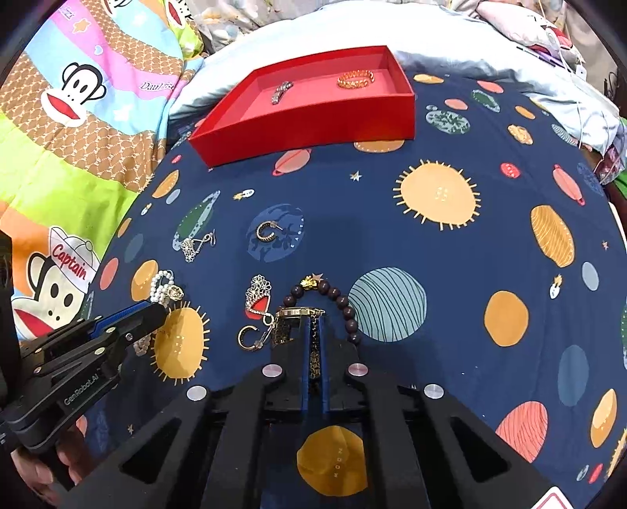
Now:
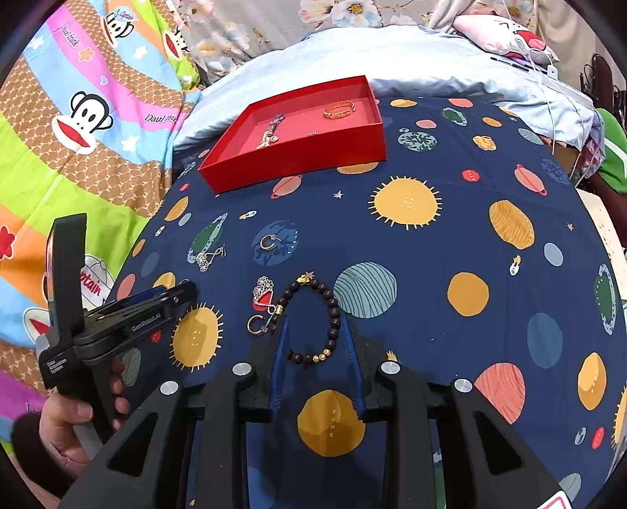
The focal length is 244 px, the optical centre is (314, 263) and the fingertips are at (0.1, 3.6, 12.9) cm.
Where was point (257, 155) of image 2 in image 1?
[259, 123]
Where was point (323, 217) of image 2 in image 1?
[336, 204]
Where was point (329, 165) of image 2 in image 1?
[345, 140]
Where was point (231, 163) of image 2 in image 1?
[228, 132]
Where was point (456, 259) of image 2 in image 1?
[496, 274]
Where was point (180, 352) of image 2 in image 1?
[162, 360]
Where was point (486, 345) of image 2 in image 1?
[519, 381]
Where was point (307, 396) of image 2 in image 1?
[310, 431]
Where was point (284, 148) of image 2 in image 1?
[291, 116]
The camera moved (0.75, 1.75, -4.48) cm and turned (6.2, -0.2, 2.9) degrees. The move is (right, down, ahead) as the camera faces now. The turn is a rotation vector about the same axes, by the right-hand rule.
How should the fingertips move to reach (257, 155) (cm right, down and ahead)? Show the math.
Match in image 1: (259, 123)
Lens distortion: too large to triangulate
Depth by eye ≈ 26.0 cm
Right of the camera ≈ -6.7 cm
Down from the camera ≈ -12.7 cm
Offset = (right, down, depth) - fingertips = (-6.7, -12.7, 26.0) - (0.1, 3.6, 12.9) = (-6.8, -16.3, 13.1) cm
Between the fingers? no
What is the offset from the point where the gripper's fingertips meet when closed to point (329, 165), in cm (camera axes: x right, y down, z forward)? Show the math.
Match in image 1: (345, 140)
Lens distortion: too large to triangulate
Depth by eye ≈ 26.8 cm
Right of the camera ≈ 1.7 cm
Down from the camera ≈ -11.5 cm
Offset = (right, down, depth) - fingertips = (1.7, -11.5, 26.8) - (0.1, 3.6, 12.9) = (1.6, -15.1, 13.9) cm
Between the fingers? no
